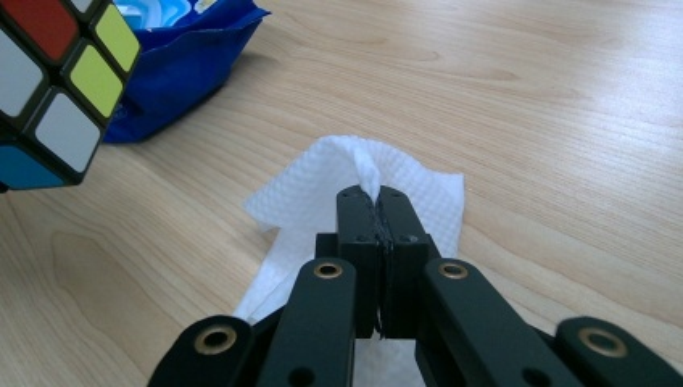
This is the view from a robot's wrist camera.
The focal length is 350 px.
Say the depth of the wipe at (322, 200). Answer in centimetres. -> 14.1 centimetres
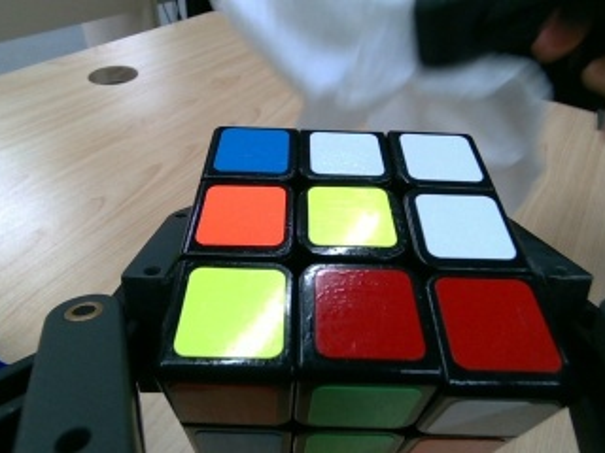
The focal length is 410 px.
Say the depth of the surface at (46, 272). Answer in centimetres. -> 22.1 centimetres
